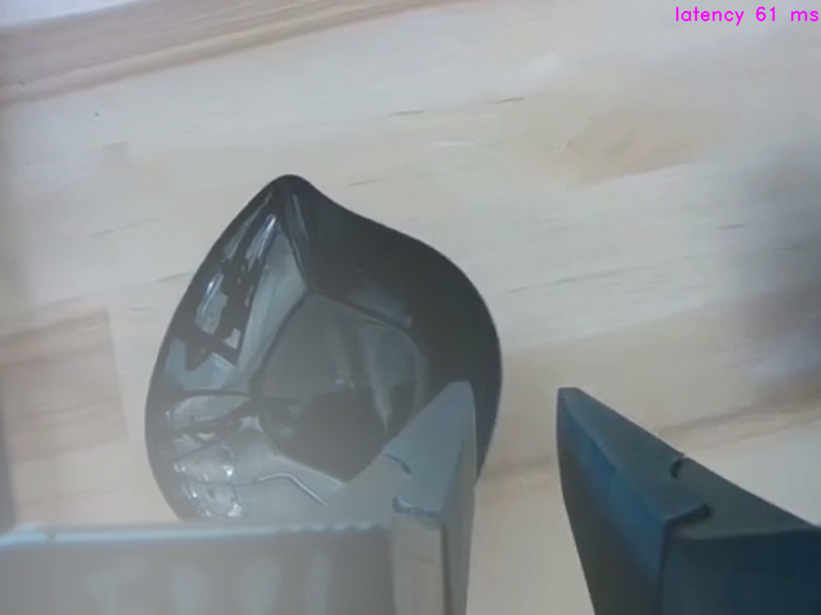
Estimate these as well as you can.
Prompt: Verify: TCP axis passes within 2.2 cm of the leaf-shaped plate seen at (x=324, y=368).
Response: Nope

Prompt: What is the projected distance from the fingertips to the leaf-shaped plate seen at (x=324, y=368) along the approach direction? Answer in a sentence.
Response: The approach depth from the fingertips to the leaf-shaped plate seen at (x=324, y=368) is about 3.8 cm.

